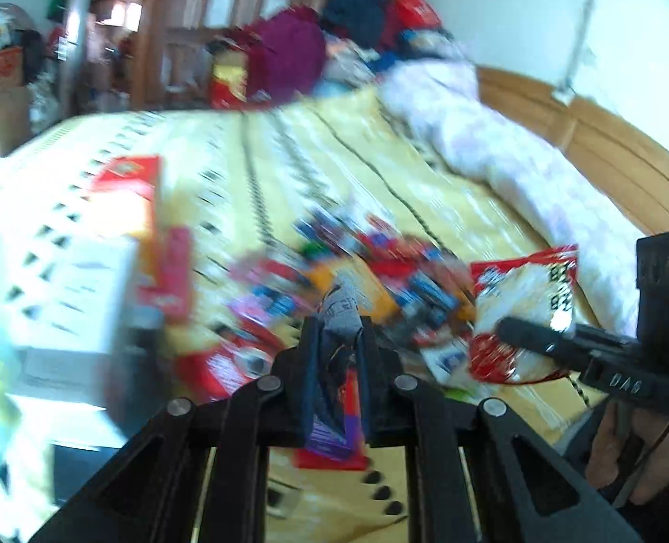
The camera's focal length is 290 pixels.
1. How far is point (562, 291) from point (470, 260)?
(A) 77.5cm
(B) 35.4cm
(B) 35.4cm
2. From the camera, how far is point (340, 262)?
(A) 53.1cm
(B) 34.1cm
(B) 34.1cm
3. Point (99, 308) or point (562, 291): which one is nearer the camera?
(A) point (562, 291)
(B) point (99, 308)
(B) point (99, 308)
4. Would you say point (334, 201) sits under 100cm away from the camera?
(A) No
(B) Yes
(B) Yes
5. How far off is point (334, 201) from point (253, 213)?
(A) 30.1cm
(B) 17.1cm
(B) 17.1cm
